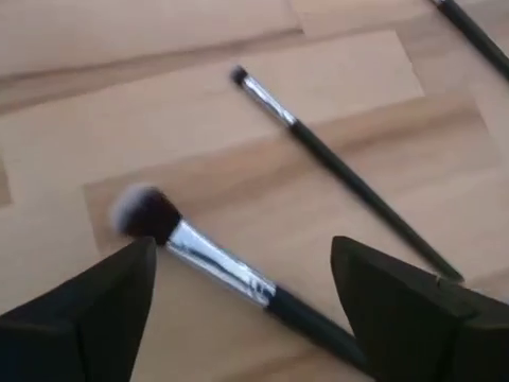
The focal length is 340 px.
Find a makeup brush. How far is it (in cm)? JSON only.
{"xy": [144, 213], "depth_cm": 14.7}
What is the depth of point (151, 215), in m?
0.148
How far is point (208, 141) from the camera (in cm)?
16.4
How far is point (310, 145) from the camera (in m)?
0.169
